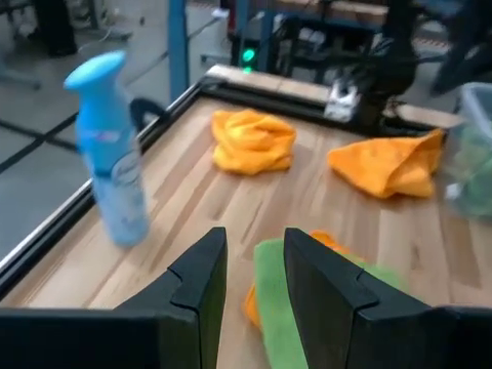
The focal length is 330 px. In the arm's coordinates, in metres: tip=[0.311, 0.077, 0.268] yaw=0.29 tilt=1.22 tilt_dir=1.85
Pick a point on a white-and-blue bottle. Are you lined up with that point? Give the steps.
White-and-blue bottle: pixel (112, 154)
Spot straight below the gripper: below the image
Error right in the image ≈ -0.130 m
Error up in the image ≈ 0.214 m
Image right, in the arm's axes = (cos(yaw), sin(yaw)) = (cos(0.29), sin(0.29)) = (0.958, 0.286)
Image up, in the arm's axes = (-sin(yaw), cos(yaw)) = (-0.286, 0.958)
Move = error right · image right + error up · image up = -0.130 · (0.958, 0.286) + 0.214 · (-0.286, 0.958) = (-0.186, 0.168) m
New position = tip + move = (0.311, 0.077) + (-0.186, 0.168) = (0.125, 0.245) m
Distance to move = √((-0.186)² + 0.168²) = 0.251 m
Lined up (within 0.02 m)? 0.251 ≥ 0.02, so no
